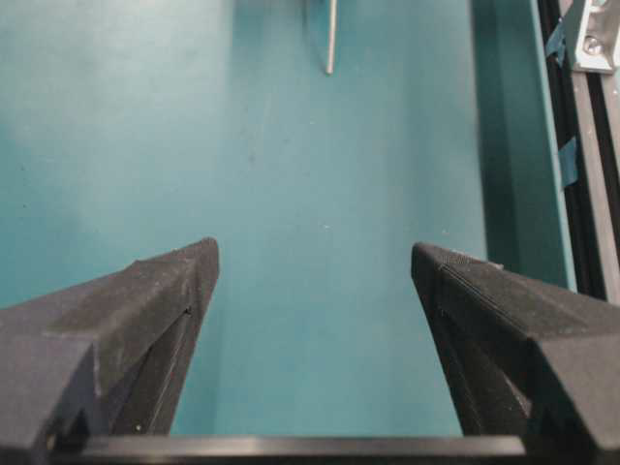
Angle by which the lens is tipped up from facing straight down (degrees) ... 25 degrees
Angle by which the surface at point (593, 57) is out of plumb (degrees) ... 88 degrees
